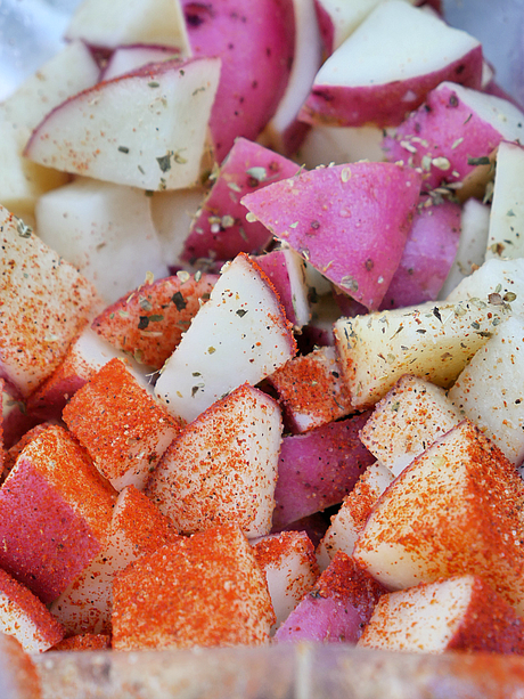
The range from the camera to the pink potato skin at (x=385, y=95) is 19 centimetres.
The additional distance from the camera to the spot at pixel (x=416, y=237), beyond the spot at pixel (x=205, y=543), is 4 centimetres.
The potato with red skin edge at (x=133, y=127) sits 19 centimetres from the camera.
In the real scene, the potato with red skin edge at (x=133, y=127) and the pink potato skin at (x=385, y=95) are separated by 5 centimetres, point to point.
